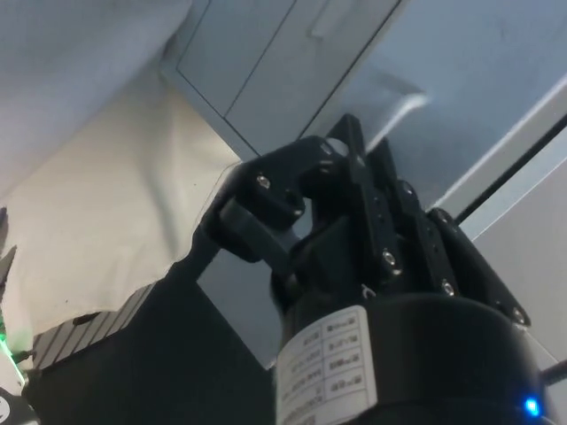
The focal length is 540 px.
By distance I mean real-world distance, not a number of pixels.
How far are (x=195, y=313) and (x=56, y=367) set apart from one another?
315 mm

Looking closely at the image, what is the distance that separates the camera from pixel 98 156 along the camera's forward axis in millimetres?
610

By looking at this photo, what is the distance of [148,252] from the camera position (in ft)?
3.035

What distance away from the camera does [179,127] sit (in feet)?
2.218

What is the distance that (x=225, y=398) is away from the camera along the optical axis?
119.3 cm

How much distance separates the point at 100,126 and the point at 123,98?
4.0 centimetres

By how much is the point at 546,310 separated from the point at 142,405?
3.087 feet

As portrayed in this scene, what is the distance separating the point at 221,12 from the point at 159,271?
62.9 cm

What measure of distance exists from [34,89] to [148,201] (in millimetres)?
324

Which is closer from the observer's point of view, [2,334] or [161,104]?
[161,104]

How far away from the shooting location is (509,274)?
130.8cm

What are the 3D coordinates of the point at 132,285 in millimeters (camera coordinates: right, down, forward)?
(-278, 115, 983)

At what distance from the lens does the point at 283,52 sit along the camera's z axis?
48.2cm

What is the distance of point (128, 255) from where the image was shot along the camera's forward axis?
87.6 cm

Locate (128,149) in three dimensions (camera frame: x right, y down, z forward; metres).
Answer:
(-0.185, -0.086, 0.637)

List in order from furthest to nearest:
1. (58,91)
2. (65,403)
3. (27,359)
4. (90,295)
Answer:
(65,403) → (90,295) → (27,359) → (58,91)

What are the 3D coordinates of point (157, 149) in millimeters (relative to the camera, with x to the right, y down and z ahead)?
(-161, -92, 680)

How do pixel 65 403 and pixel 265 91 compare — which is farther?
pixel 65 403

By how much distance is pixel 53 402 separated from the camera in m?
1.031

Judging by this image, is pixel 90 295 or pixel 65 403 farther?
pixel 65 403

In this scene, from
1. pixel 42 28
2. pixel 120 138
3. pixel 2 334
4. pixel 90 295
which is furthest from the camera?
pixel 90 295

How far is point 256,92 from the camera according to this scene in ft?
1.668

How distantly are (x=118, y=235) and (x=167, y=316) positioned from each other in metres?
0.460
